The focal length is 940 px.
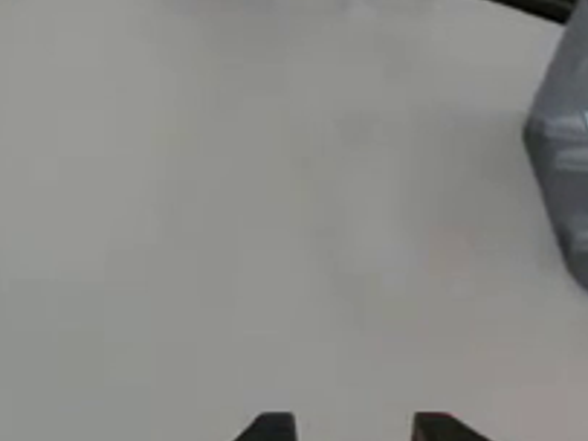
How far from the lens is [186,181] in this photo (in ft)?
1.33

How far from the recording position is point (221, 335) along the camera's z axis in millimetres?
358

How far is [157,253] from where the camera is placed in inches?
14.82

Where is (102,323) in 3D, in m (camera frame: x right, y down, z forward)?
(-0.071, 0.039, 0.348)

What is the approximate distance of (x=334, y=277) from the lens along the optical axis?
15.44 inches

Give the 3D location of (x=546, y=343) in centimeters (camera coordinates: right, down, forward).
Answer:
(10.7, 5.3, 39.9)

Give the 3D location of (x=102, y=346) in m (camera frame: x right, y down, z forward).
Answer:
(-0.070, 0.046, 0.342)

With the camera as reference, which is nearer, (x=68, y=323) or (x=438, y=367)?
(x=68, y=323)

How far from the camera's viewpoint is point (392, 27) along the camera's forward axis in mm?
515

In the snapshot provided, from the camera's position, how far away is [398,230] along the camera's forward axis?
418 millimetres

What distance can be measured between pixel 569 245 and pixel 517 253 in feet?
0.08

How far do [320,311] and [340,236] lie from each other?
0.141 ft

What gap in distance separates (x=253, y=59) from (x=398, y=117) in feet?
0.25

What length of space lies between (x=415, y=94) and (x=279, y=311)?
16.3 centimetres

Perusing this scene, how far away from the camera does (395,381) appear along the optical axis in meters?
0.37

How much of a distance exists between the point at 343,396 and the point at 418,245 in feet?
0.29

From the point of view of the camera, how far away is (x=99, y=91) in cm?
42.6

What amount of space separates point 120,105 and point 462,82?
0.18 metres

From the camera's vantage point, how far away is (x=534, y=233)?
1.445 feet
